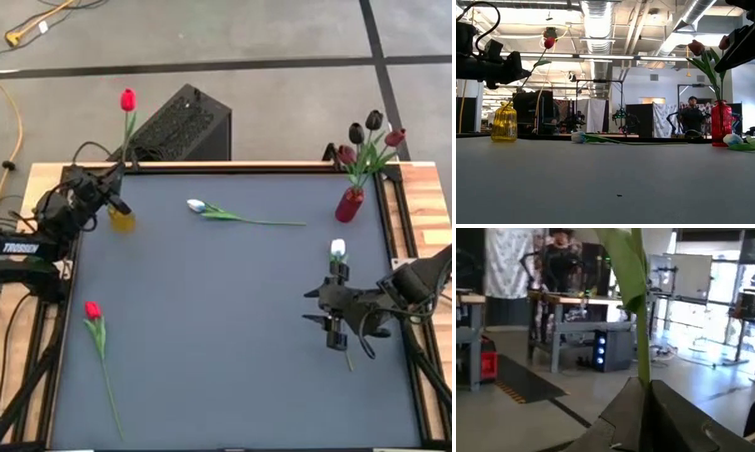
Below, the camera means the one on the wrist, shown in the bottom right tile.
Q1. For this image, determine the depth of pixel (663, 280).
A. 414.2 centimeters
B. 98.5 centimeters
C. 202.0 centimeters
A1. A

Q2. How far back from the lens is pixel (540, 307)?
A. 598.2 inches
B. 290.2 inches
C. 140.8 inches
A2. C

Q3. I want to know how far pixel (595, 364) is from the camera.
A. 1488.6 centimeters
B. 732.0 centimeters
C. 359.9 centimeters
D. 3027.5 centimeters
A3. C

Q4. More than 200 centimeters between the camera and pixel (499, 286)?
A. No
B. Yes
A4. B

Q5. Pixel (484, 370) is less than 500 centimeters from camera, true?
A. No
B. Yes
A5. B

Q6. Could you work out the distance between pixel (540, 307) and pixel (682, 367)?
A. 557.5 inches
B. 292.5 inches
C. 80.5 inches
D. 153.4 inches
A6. C

